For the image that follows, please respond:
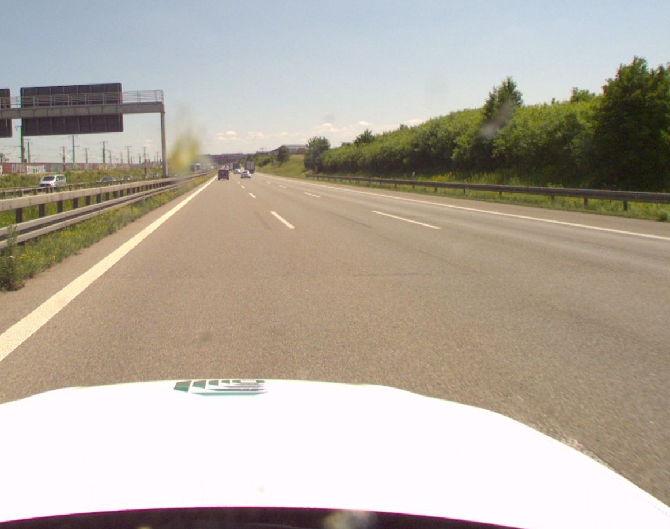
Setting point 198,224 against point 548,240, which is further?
point 198,224

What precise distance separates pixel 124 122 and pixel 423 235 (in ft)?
127

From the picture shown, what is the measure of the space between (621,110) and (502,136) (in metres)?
11.8

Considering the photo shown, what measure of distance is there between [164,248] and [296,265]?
3342mm

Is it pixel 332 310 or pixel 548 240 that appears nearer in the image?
pixel 332 310

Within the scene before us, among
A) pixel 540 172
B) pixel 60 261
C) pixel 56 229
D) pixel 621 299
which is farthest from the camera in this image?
pixel 540 172

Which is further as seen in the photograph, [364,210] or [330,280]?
[364,210]

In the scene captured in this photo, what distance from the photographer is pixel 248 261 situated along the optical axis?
384 inches

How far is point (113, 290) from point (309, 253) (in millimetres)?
4376

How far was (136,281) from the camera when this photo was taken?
767cm

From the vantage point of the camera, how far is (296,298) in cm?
699

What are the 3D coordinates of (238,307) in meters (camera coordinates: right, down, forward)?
(-1.14, 0.48, 6.44)

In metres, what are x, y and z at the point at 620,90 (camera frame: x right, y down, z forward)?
(15.15, -9.61, 33.65)

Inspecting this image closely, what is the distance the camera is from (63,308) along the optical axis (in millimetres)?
6078

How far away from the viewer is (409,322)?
605 cm

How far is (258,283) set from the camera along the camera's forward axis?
307 inches

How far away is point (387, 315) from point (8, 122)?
4808cm

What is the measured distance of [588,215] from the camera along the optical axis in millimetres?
20125

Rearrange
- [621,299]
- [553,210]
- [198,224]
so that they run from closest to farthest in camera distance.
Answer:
[621,299] → [198,224] → [553,210]

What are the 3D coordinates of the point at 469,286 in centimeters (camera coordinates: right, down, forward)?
(164, 24, 802)

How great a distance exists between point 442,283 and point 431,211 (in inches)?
541

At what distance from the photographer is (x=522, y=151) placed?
139 ft

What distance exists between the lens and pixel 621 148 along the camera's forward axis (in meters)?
35.2
